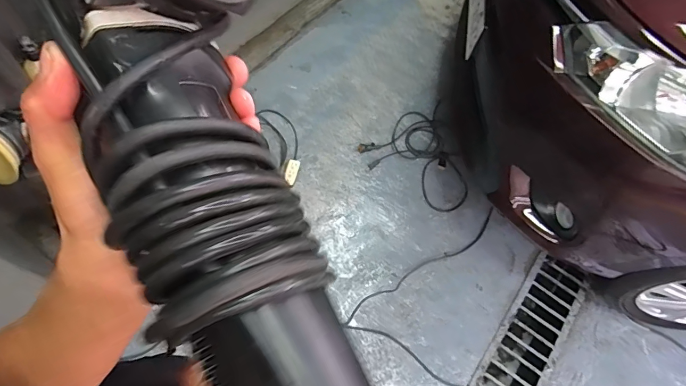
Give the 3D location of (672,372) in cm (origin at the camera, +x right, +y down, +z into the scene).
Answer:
(107.6, 58.7, 130.6)

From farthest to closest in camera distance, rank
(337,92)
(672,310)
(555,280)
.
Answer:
(337,92) > (555,280) > (672,310)

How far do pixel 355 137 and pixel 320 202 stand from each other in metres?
0.316

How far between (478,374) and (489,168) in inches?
27.45

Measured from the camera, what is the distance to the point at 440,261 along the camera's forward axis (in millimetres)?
1423

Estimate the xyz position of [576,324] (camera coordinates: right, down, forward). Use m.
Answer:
(0.792, 0.445, 1.359)

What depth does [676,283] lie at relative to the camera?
1.122 meters

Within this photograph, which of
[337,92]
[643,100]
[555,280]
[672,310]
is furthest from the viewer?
[337,92]

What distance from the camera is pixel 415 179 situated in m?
1.583

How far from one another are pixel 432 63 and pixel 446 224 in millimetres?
777

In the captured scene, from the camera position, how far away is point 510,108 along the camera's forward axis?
1413 millimetres

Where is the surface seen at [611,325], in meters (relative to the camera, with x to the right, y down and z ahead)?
(0.921, 0.455, 1.372)

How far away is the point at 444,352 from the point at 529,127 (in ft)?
2.587

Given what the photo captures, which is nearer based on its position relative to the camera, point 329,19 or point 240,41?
point 240,41

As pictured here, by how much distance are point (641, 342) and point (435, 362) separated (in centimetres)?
72.2

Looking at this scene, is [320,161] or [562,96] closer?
[562,96]

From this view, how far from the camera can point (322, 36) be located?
5.875 feet

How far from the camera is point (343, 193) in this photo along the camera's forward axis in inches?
58.96

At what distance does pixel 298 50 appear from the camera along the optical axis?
1.737 meters

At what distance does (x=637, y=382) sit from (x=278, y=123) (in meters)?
1.512

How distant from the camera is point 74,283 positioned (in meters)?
0.217

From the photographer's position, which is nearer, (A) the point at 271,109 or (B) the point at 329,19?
(A) the point at 271,109

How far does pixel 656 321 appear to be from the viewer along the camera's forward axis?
1326 mm
